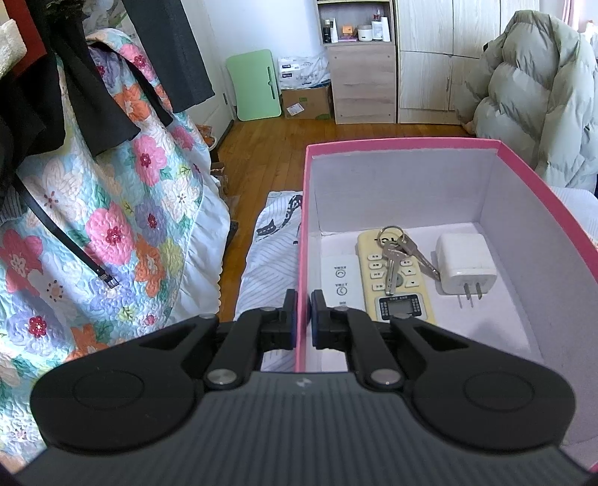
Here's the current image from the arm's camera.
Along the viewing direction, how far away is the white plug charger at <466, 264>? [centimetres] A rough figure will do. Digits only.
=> 22
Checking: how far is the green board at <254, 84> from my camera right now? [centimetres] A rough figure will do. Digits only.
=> 204
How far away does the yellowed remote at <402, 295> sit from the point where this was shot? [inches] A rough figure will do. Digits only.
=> 9
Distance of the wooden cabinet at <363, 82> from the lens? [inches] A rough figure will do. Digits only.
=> 66
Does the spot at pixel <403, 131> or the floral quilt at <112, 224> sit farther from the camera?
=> spot at pixel <403, 131>
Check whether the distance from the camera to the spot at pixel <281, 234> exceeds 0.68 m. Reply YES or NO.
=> NO
